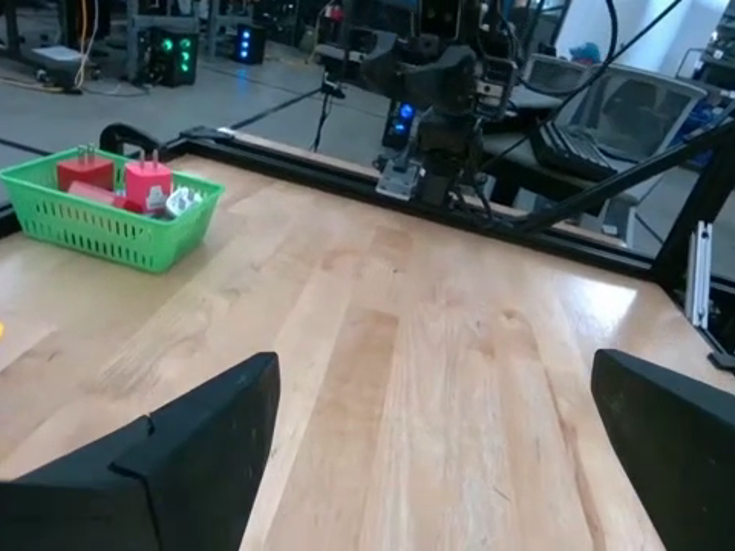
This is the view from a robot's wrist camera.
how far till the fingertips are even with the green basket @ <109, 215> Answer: 0.302 m
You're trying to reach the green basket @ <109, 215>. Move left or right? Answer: left
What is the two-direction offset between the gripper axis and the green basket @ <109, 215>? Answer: left by 0.241 m, then down by 0.032 m
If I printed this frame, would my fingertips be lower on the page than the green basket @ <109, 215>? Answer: yes
